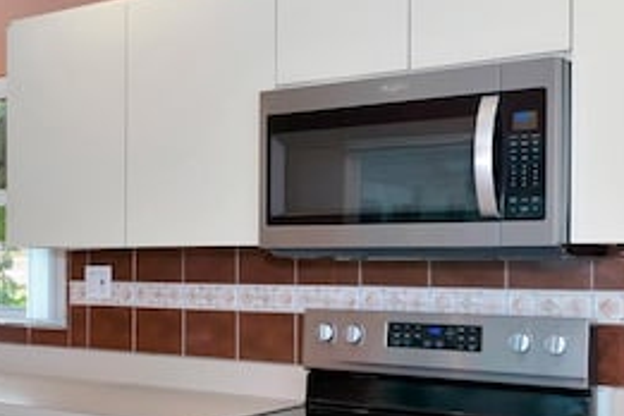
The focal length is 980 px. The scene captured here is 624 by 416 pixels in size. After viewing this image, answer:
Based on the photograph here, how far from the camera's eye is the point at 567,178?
7.28 ft

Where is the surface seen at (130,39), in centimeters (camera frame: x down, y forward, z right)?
(-49, 282, -53)

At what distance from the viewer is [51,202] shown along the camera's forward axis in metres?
2.97

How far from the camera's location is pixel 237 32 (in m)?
2.64

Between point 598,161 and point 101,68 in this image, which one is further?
point 101,68

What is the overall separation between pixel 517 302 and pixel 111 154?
3.90ft

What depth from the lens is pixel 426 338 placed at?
2.62m

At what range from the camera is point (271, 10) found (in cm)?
259

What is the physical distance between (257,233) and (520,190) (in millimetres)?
704

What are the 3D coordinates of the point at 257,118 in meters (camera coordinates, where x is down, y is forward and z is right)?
(-0.24, 2.61, -0.15)

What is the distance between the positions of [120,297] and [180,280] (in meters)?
0.26

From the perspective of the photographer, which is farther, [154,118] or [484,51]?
[154,118]

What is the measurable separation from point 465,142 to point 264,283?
883 millimetres

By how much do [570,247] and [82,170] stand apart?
4.58ft

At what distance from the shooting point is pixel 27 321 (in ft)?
11.3

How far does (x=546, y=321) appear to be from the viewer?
97.5 inches

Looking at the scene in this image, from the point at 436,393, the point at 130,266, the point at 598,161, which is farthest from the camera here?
the point at 130,266

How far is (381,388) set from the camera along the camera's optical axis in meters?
2.69

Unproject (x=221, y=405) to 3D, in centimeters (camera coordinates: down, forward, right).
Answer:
(55, 276, -26)

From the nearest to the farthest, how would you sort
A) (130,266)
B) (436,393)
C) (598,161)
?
(598,161)
(436,393)
(130,266)

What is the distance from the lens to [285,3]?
2564 mm

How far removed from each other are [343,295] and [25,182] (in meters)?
1.06

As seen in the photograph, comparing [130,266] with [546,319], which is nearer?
[546,319]
